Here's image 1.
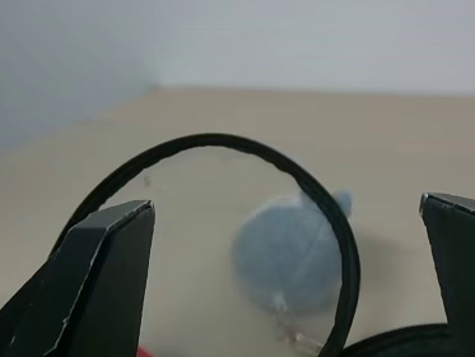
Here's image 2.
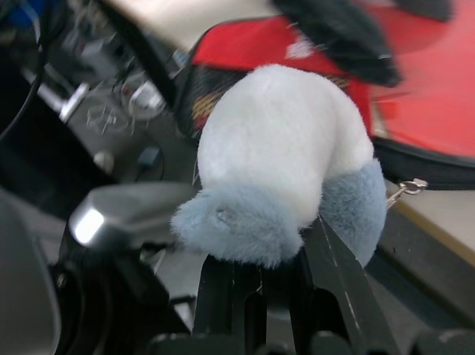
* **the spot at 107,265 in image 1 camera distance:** 7.2 cm
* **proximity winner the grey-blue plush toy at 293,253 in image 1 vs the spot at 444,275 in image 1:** The spot at 444,275 in image 1
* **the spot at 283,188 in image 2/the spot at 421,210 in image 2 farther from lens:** The spot at 421,210 in image 2
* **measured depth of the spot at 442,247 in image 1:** 9.5 cm
